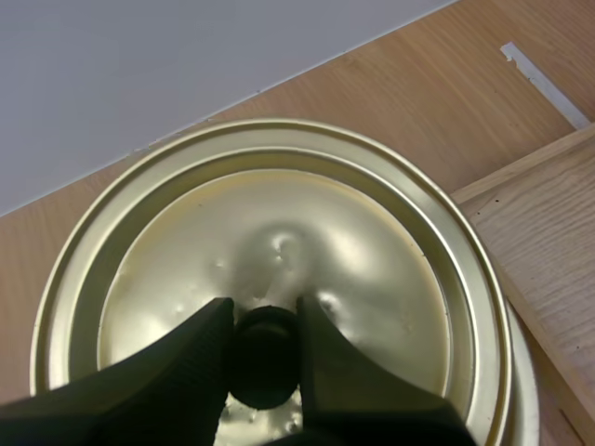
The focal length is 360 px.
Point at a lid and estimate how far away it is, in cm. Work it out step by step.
Location: (261, 213)
Edge pixels: (66, 244), (500, 295)
Size in pixels = sqrt((500 - 66)^2 + (295 - 244)^2) = 437 px
Actual size: about 15.8 cm
Depth = focal length * actual size / size in pixels = 360 * 15.8 / 437 = 13.0 cm
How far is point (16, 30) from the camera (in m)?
0.258
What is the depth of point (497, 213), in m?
0.230
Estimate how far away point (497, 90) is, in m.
0.270
